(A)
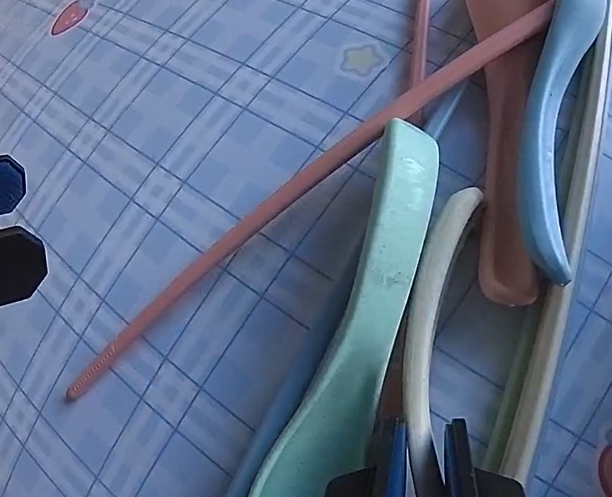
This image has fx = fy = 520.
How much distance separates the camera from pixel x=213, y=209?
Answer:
~0.175 metres
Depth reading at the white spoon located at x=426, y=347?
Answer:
~0.123 metres
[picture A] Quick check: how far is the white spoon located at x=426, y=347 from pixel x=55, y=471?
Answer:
~0.141 metres
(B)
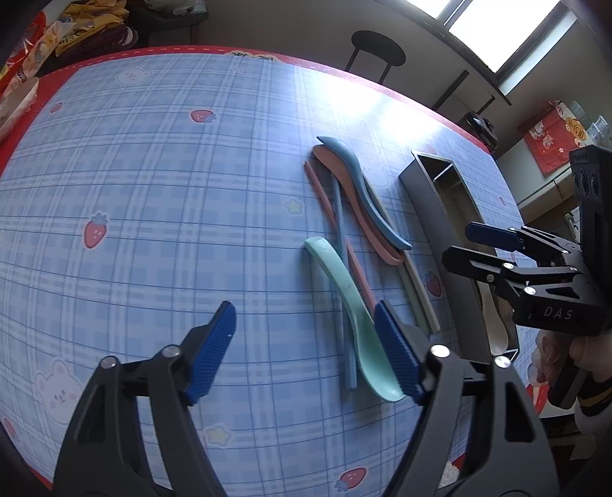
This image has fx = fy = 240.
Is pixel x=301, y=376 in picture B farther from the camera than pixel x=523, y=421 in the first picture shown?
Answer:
Yes
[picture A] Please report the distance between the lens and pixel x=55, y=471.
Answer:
~0.160 metres
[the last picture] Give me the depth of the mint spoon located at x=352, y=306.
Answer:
~0.164 metres
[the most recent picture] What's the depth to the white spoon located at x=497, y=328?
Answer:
~0.219 metres
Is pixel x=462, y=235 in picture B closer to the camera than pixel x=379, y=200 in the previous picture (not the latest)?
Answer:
No
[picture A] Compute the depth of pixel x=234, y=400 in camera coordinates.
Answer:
~0.152 metres
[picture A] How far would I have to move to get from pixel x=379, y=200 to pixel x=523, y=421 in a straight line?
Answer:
~0.068 metres
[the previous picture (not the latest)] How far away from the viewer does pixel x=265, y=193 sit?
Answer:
~0.172 metres
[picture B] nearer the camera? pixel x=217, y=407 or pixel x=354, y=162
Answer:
Pixel x=217, y=407
